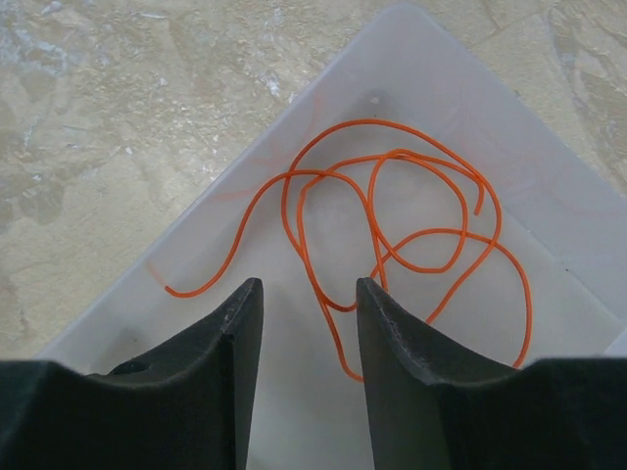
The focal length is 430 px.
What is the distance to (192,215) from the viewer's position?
17.1 cm

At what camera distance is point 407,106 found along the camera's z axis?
17.1 centimetres

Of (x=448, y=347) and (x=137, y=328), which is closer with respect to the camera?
(x=448, y=347)

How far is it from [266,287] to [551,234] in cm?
11.3

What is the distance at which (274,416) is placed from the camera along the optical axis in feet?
0.553

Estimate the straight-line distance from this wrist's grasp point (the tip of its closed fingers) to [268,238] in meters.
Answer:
0.032

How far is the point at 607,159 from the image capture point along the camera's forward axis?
0.177m

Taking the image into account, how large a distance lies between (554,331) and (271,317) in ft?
0.378

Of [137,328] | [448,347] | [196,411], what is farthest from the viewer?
[137,328]

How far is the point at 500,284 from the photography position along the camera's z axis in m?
0.172

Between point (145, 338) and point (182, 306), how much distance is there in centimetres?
1.9

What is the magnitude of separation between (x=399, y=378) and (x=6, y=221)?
0.574 feet

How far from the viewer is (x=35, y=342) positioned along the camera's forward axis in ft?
0.557

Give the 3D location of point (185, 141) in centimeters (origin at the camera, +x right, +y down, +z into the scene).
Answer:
(-5.3, -3.8, 17.5)

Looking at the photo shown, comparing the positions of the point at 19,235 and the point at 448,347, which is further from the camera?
the point at 19,235

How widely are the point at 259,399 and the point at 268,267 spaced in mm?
53

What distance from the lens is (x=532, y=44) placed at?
0.591ft

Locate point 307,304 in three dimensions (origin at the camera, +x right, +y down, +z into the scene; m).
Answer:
(-0.003, 0.028, 0.171)

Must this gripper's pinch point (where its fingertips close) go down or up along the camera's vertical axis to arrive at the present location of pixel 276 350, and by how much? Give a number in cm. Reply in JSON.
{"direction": "down", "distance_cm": 2.9}

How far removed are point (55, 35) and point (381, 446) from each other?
0.198 m

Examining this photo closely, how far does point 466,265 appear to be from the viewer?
0.173m

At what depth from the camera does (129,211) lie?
0.173 m

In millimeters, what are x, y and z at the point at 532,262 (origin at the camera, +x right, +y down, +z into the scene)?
(89, 11, 172)

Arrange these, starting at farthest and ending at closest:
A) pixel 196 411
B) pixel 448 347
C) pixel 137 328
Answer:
pixel 137 328 → pixel 448 347 → pixel 196 411

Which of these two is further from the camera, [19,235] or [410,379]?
[19,235]

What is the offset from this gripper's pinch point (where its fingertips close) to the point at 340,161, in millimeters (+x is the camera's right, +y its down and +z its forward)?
(13, -48, 25)

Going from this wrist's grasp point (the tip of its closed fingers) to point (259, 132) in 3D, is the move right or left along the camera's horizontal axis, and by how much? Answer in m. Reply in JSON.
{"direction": "left", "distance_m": 0.021}
